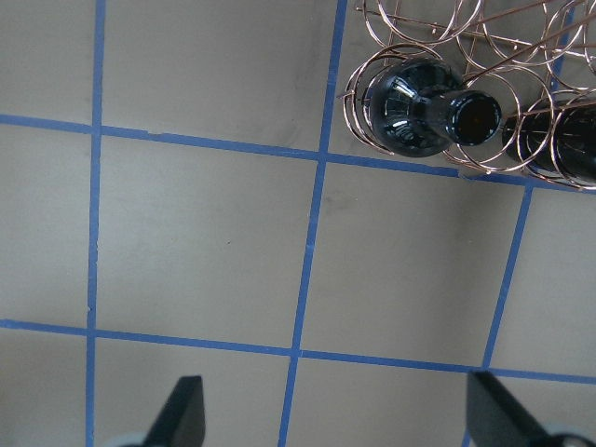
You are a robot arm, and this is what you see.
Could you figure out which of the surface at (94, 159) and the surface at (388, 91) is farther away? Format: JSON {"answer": "surface at (94, 159)"}
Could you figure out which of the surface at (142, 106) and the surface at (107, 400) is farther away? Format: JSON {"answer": "surface at (107, 400)"}
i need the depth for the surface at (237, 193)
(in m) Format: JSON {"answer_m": 0.480}
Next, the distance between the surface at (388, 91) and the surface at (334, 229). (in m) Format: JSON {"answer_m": 0.217}
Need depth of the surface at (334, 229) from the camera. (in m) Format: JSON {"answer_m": 0.492}
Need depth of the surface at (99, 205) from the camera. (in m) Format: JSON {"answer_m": 0.480}
